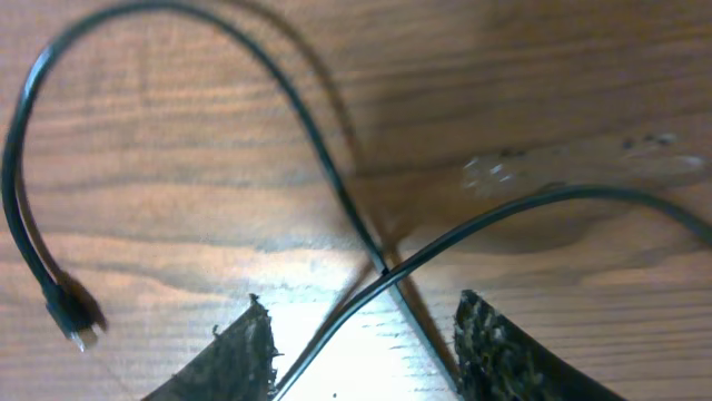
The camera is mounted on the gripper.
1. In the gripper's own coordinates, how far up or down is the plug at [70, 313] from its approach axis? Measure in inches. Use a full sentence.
For the arm to point straight at the plug at [70, 313], its up/down shift in gripper coordinates is 1.5 in down.
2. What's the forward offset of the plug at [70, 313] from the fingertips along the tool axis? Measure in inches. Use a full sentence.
The forward distance from the fingertips along the approach axis to the plug at [70, 313] is 1.9 in.
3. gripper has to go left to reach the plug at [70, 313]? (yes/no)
Yes.
